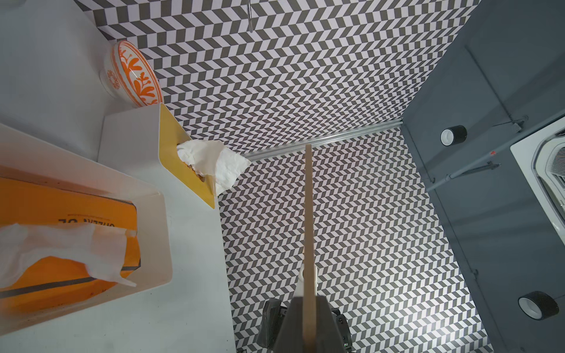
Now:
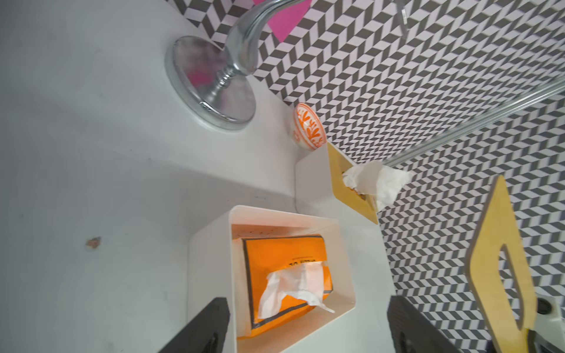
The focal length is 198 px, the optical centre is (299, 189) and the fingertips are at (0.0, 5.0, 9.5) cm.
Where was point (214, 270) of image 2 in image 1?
out of view
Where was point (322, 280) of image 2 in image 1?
[122, 252]
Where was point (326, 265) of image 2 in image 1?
[133, 236]
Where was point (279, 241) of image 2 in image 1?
[51, 191]
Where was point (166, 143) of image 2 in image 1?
out of view
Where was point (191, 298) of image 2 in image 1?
out of view
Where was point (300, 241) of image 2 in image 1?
[92, 199]
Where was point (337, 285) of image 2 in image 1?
[147, 262]
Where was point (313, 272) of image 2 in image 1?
[104, 237]
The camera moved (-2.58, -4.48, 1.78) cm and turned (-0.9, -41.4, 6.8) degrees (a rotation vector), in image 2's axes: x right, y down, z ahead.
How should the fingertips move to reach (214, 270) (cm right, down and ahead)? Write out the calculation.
Same point in image 1: out of view, so can't triangulate
Estimated depth ~ 19.3 cm
Right of the camera ~ -8.4 cm
Down from the camera ~ 7.4 cm
Offset = (right, down, depth) - fingertips = (-8.4, 7.4, 19.3) - (0.0, 5.0, 9.5) = (-8.4, 2.4, 9.8) cm
Between the fingers? no
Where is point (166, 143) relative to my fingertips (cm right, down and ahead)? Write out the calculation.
Same point in image 1: out of view, so can't triangulate
Estimated depth ~ 26.1 cm
Right of the camera ~ -17.7 cm
Down from the camera ~ -5.7 cm
Offset = (right, down, depth) - fingertips = (-17.7, -5.7, 26.1) - (0.0, 5.0, 9.5) = (-17.7, -10.7, 16.6) cm
Between the fingers? no
